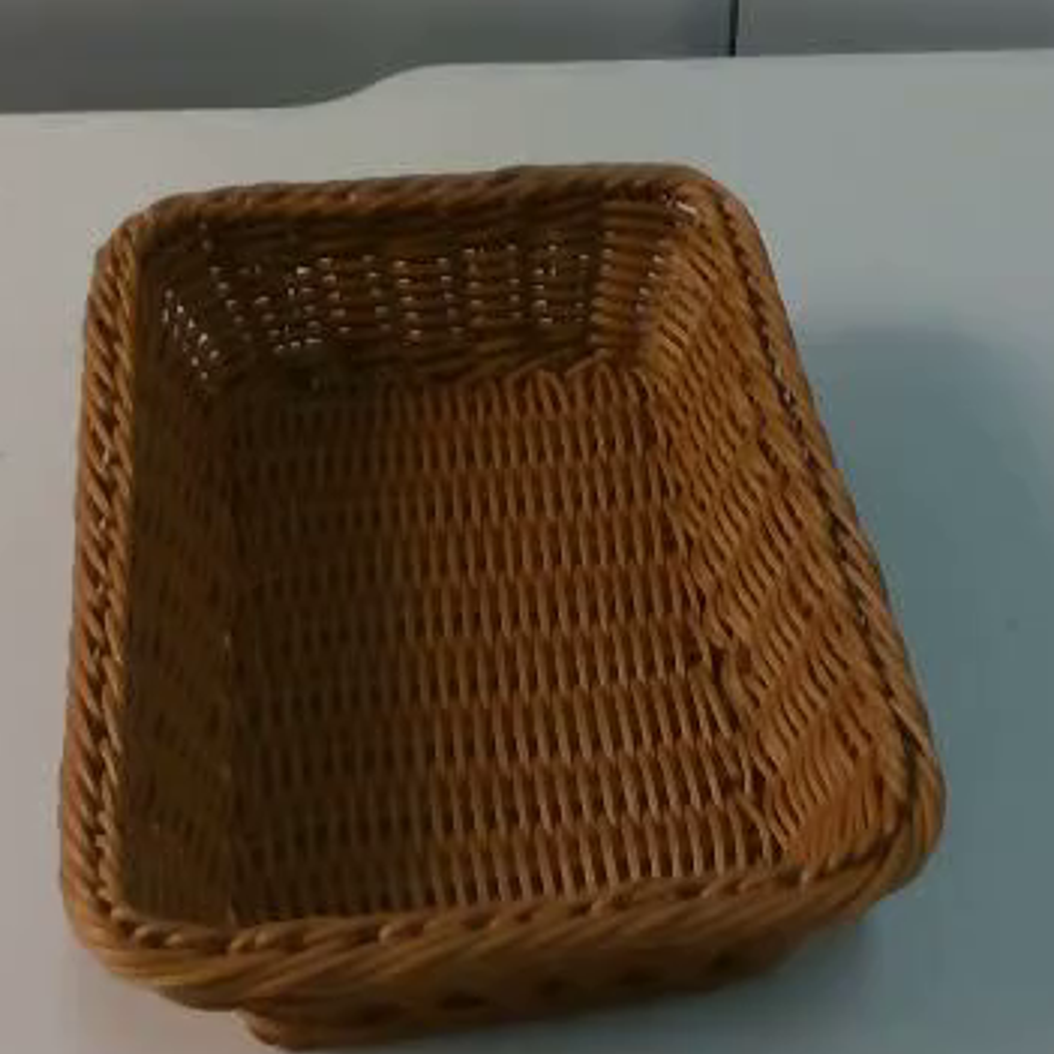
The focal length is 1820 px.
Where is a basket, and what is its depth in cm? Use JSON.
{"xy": [469, 590], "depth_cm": 53.0}
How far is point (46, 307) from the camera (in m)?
0.632
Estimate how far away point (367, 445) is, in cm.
57.2
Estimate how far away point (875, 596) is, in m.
0.439
